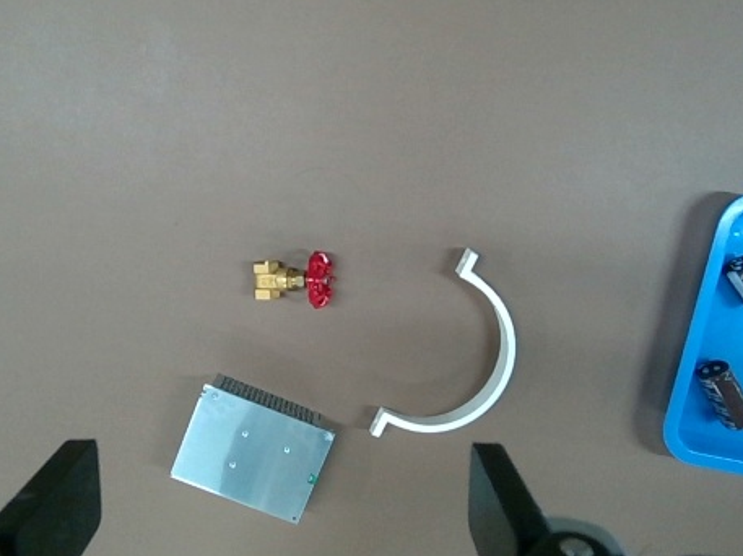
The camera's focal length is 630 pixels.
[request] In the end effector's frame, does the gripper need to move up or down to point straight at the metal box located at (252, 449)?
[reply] down
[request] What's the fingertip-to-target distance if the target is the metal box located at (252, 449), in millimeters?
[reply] 445 mm
